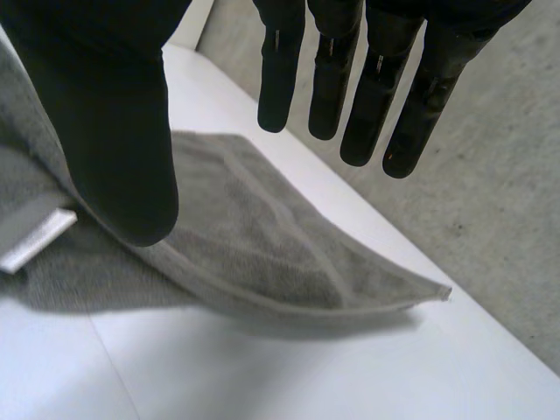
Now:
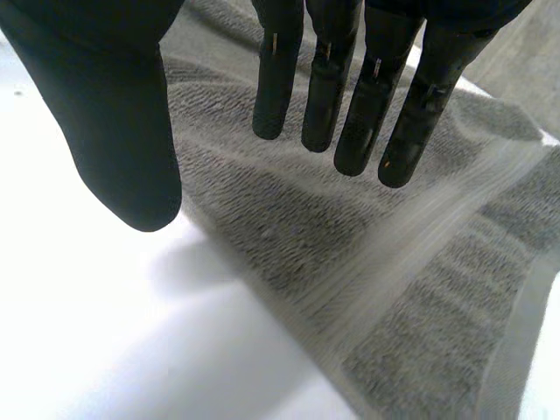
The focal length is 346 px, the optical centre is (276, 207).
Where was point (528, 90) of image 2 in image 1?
[387, 195]
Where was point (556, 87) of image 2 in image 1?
[406, 195]
